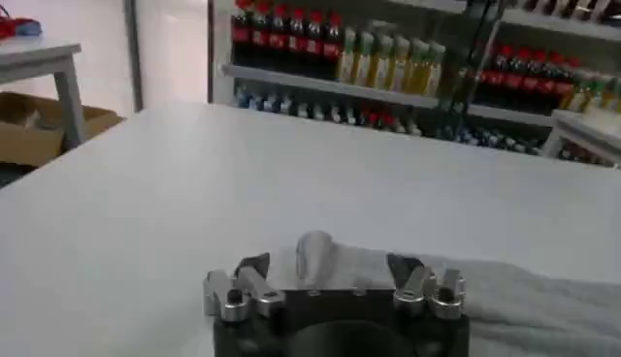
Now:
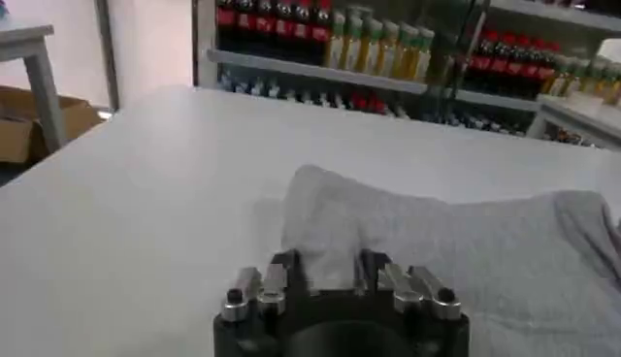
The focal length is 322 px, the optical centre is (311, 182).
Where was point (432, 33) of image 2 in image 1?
[443, 48]
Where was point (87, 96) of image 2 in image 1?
[113, 107]
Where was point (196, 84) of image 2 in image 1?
[210, 99]
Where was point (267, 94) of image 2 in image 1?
[278, 108]
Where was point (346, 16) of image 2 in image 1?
[357, 32]
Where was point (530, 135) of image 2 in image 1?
[545, 153]
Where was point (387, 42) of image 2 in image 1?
[398, 57]
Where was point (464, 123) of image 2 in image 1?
[477, 139]
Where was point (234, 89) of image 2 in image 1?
[247, 103]
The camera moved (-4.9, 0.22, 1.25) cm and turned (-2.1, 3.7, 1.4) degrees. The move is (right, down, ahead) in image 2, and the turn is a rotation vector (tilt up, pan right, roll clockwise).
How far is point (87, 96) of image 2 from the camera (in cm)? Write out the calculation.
In image 1: (113, 107)
Lens distortion: small
Without the rotation = (113, 107) rotated by (2.1, -3.7, -1.4) degrees = (79, 96)
Parallax in x = 79 − 87 = -8 px, too small to triangulate
Depth by eye ≈ 188.5 cm
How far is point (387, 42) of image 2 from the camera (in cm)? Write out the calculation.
In image 1: (398, 57)
Lens distortion: small
Without the rotation = (398, 57) rotated by (2.1, -3.7, -1.4) degrees = (374, 43)
Parallax in x = 374 − 387 = -13 px
Pixels from centre = 374 − 311 = 63 px
Depth = (focal length × move right − pixels from centre × move ahead) ÷ parallax = (322 × (-4.9) − 63 × 1.25) ÷ (-13) = (-1577.8 − 78.75) ÷ (-13) = -1656.55 ÷ (-13) = 127.4 cm
